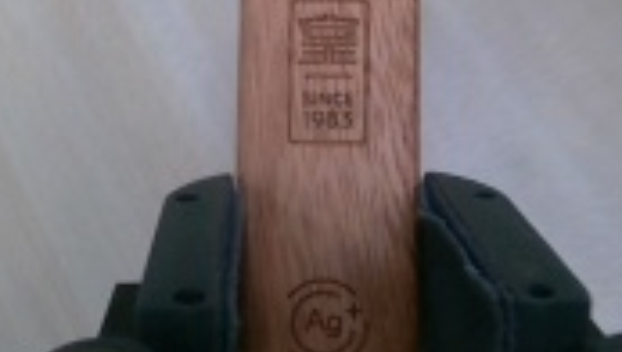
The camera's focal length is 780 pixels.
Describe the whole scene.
A flat strip of reddish-brown wood with dark engraved markings runs down the middle of the view, between two dark gripper fingers. The background is a pale, whitish surface that looks blurry. The lighting is rather dim.
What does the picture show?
A flat, engraved piece of brown wood sits between the two dark fingers of a gripper, against a pale background.
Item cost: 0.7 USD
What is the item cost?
0.7 USD
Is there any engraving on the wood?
Yes, there is.
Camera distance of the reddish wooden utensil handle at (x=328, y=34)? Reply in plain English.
The camera is separated from the reddish wooden utensil handle at (x=328, y=34) by 9.0cm.
